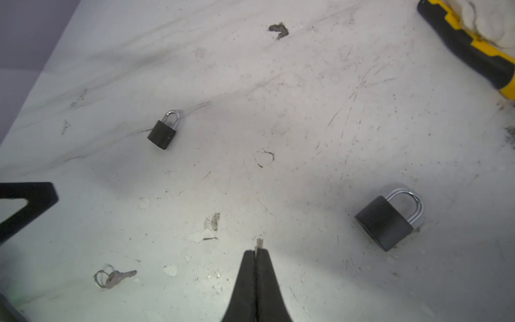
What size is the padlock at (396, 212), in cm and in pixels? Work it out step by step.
Actual size ≈ 5.2 cm
Endpoints: (369, 234), (418, 195)
Apparent size = √((418 - 369)² + (234 - 195)²) = 63 px
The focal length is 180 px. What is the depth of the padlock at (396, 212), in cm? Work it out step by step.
Distance from the camera = focal length × actual size / apparent size = 180 × 5.2 / 63 = 14.9 cm
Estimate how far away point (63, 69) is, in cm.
37.7
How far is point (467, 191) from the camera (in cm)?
14.9
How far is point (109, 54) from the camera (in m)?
0.343
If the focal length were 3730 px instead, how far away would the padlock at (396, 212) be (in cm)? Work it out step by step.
Distance from the camera = focal length × actual size / apparent size = 3730 × 5.2 / 63 = 307.9 cm
